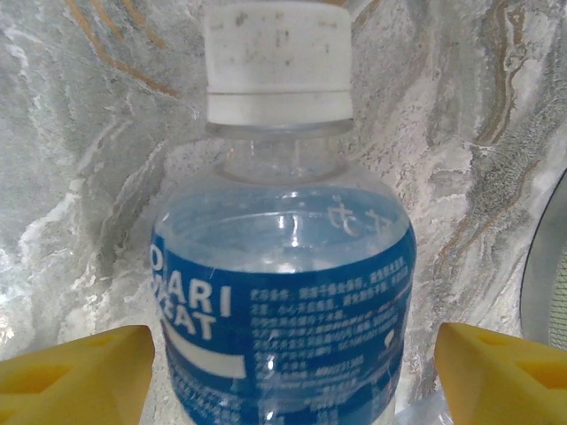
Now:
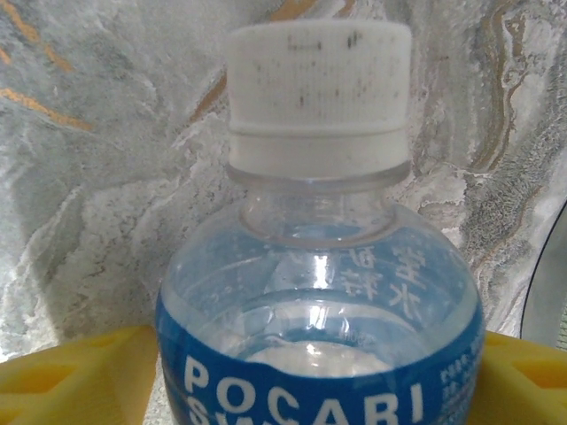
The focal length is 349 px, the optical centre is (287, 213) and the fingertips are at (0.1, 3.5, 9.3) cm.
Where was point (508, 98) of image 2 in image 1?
[509, 80]
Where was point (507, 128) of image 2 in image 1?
[508, 107]
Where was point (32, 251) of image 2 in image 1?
[125, 193]
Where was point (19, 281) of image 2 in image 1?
[113, 217]
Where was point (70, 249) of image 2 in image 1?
[153, 193]
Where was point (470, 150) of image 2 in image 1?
[476, 125]
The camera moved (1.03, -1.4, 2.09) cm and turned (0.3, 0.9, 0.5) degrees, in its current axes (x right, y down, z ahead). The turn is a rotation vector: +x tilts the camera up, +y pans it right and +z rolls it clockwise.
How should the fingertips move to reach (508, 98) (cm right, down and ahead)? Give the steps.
Match in image 1: (509, 80)
Lens distortion: small
Corrected for the turn = (509, 80) rotated by (-0.3, -0.9, -0.5) degrees = (500, 81)
Parallax in y = 81 - 98 = -17 px
Pixels from centre = 81 - 213 = -132 px
Depth = (focal length * move down - pixels from centre * move ahead) / parallax = (349 * (-1.4) - (-132) * 2.09) / (-17) = (-488.6 - (-275.88)) / (-17) = -212.72 / (-17) = 12.5 cm
Right of the camera = (x - centre x) * depth / focal length = (508 - 287) * 12.5 / 349 = 7.9 cm
Down from the camera = (y - centre y) * depth / focal length = (98 - 213) * 12.5 / 349 = -4.1 cm
From the fingertips = (right, down, depth) - fingertips = (7.9, -4.1, 12.5) - (0.1, 3.5, 9.3) = (7.8, -7.6, 3.2) cm
Between the fingers? no
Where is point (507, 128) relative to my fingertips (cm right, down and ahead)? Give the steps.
Match in image 1: (508, 107)
Lens distortion: small
Corrected for the turn = (508, 107) rotated by (-0.3, -0.9, -0.5) degrees = (499, 108)
Parallax in y = 108 - 128 = -20 px
Pixels from centre = 108 - 213 = -105 px
Depth = (focal length * move down - pixels from centre * move ahead) / parallax = (349 * (-1.4) - (-105) * 2.09) / (-20) = (-488.6 - (-219.45)) / (-20) = -269.15 / (-20) = 13.5 cm
Right of the camera = (x - centre x) * depth / focal length = (507 - 287) * 13.5 / 349 = 8.5 cm
Down from the camera = (y - centre y) * depth / focal length = (128 - 213) * 13.5 / 349 = -3.3 cm
From the fingertips = (right, down, depth) - fingertips = (8.5, -3.3, 13.5) - (0.1, 3.5, 9.3) = (8.4, -6.8, 4.2) cm
Between the fingers? no
